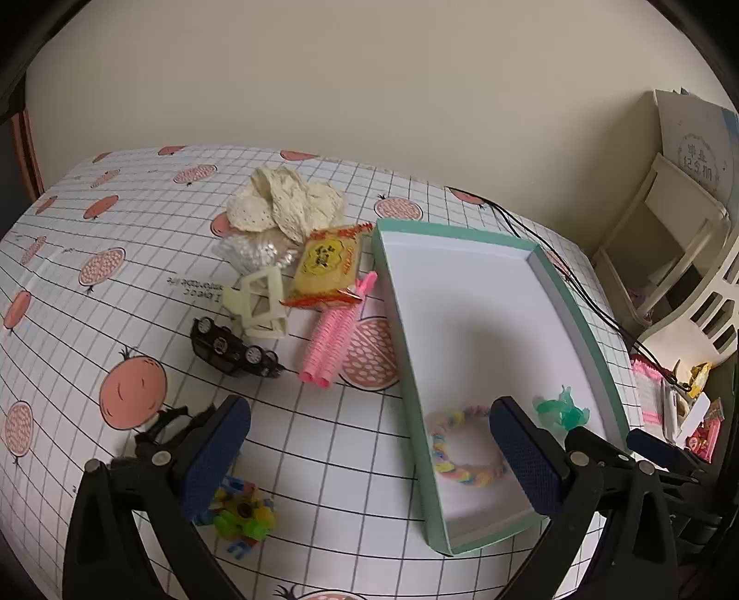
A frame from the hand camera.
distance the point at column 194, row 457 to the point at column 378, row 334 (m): 0.18
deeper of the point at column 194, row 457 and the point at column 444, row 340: point at column 444, row 340
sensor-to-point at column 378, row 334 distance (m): 0.24
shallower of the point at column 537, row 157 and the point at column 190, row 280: point at column 190, row 280
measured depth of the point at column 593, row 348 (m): 0.24
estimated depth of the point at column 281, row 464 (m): 0.16
